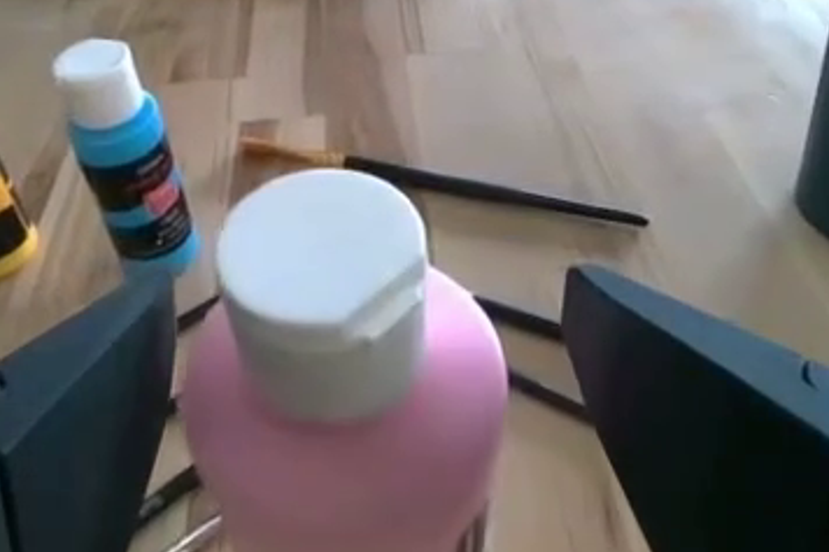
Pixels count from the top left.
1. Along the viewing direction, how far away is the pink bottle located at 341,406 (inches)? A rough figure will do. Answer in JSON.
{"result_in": 4}
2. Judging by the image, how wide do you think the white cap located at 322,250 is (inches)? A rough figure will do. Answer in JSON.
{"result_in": 1}
